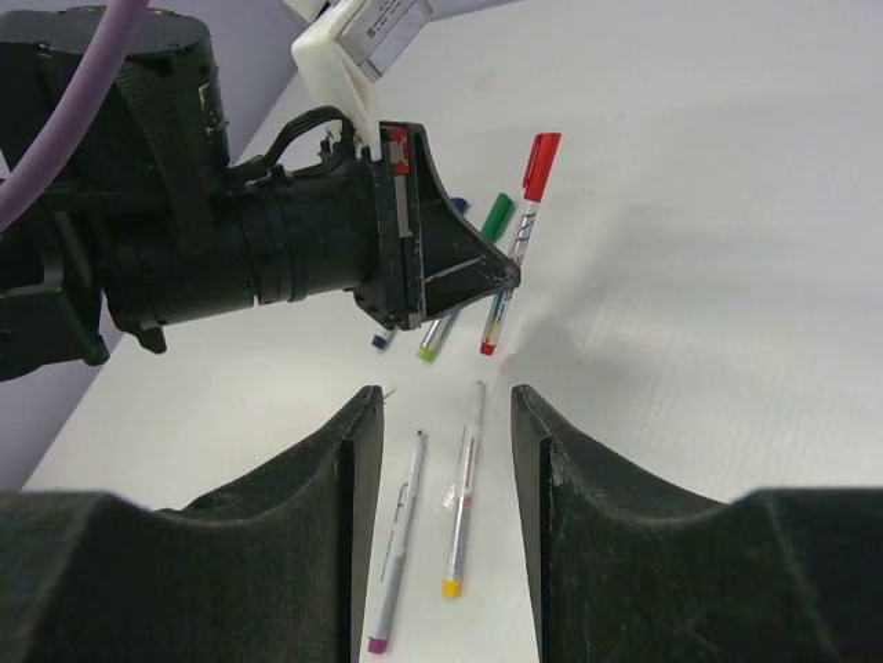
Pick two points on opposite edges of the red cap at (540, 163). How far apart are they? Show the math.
Real size ≈ 3.8 cm
Edge pixels: (530, 199), (549, 132)
Size in the image = √((549 - 530)² + (199 - 132)²) = 70 px
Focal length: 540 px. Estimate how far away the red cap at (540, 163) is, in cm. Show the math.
Depth = focal length × real size / size in the image = 540 × 3.8 / 70 = 29.3 cm
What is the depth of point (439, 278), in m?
0.292
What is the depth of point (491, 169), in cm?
45.5
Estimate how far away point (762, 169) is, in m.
0.326
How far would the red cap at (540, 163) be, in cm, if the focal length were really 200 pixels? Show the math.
Depth = focal length × real size / size in the image = 200 × 3.8 / 70 = 10.9 cm
